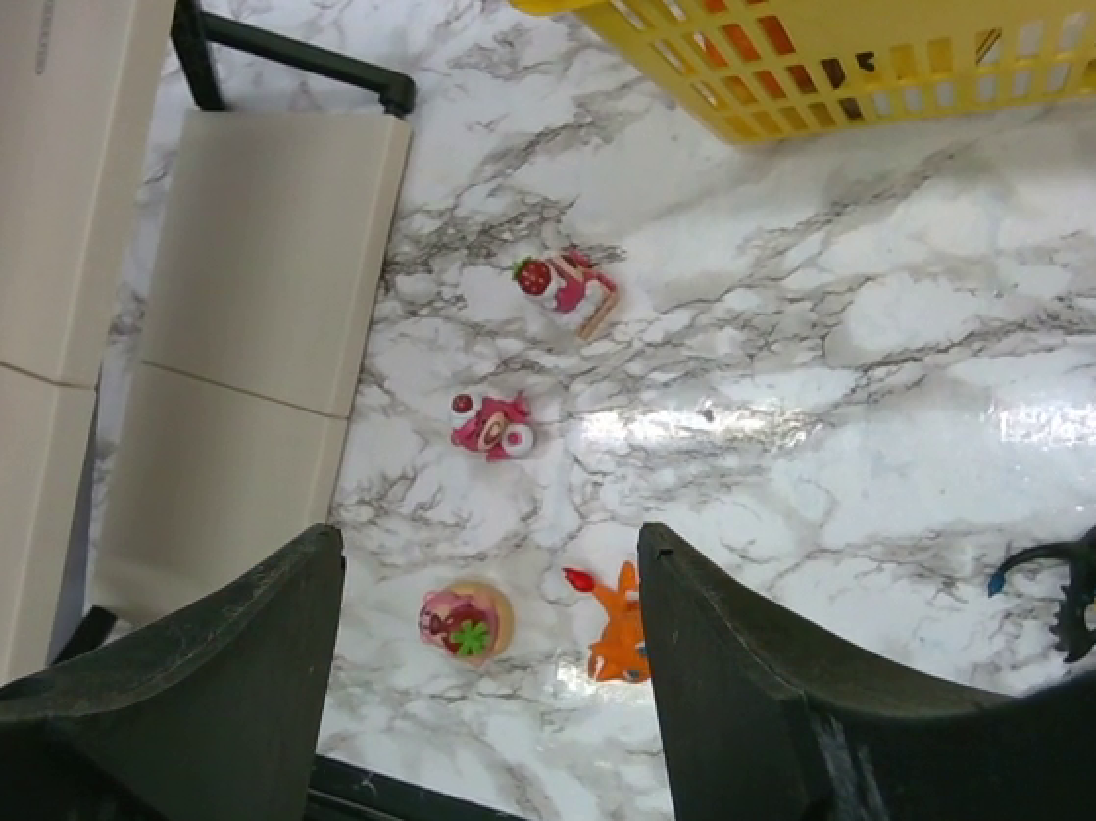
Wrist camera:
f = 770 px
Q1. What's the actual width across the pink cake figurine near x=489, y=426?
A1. ~2.1 in.

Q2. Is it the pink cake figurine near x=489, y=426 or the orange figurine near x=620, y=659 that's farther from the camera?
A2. The pink cake figurine.

